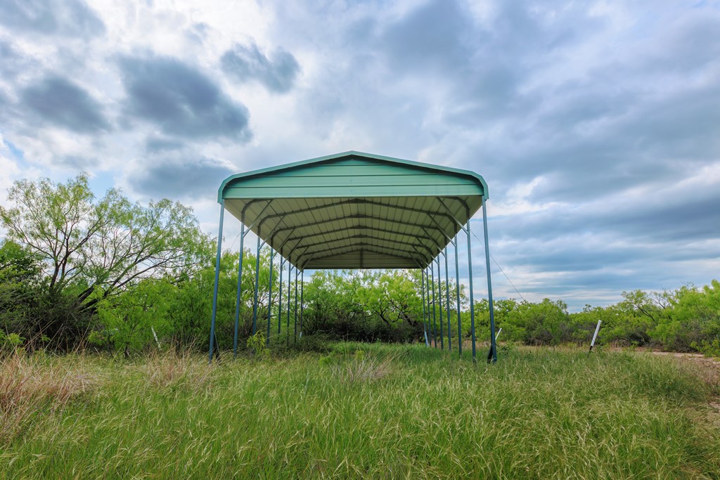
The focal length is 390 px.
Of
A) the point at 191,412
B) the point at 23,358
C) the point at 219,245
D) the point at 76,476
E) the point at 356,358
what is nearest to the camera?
the point at 76,476

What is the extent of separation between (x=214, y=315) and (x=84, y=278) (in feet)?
35.3

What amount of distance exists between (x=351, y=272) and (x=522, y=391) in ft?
55.4

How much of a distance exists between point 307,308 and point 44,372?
15201 millimetres

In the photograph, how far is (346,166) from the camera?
30.6ft

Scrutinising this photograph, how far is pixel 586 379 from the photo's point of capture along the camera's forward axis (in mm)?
6707

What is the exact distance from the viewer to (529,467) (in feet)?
11.2

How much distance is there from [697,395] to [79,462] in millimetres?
8973

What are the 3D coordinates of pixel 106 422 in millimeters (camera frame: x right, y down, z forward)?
(-2587, 1866, 4020)

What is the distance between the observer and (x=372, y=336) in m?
20.5

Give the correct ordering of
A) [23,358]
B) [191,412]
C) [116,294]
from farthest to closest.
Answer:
1. [116,294]
2. [23,358]
3. [191,412]

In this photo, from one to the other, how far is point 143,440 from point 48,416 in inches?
63.8

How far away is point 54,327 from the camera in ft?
41.8

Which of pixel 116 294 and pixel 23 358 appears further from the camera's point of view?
pixel 116 294

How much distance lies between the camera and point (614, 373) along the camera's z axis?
24.4 feet

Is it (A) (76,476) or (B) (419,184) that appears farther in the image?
(B) (419,184)

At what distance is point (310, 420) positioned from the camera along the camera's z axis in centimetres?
397

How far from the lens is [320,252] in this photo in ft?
59.2

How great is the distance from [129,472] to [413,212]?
1027 cm

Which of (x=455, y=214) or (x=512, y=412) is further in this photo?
(x=455, y=214)

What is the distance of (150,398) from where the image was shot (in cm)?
494

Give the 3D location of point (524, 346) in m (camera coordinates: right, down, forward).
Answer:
(7.64, 4.94, 18.33)

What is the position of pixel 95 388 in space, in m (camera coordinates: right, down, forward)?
(-3.53, 1.98, 5.25)
